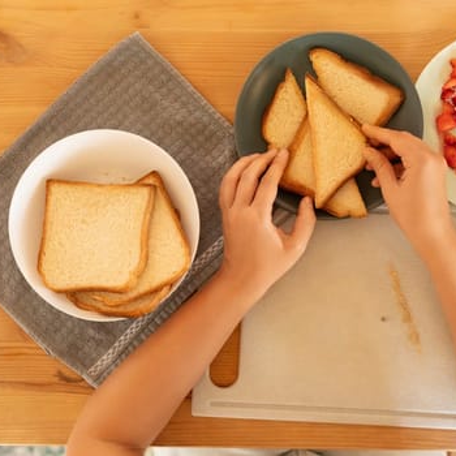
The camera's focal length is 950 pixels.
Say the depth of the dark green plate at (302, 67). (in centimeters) Estimated at 101.8 cm.
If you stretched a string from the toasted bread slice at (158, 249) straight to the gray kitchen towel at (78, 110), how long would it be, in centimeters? They're about 19.2 cm apart.
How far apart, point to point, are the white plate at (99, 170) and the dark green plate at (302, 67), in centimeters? About 24.3 cm apart.
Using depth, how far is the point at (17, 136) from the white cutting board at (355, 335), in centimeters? Looks like 43.4 cm.
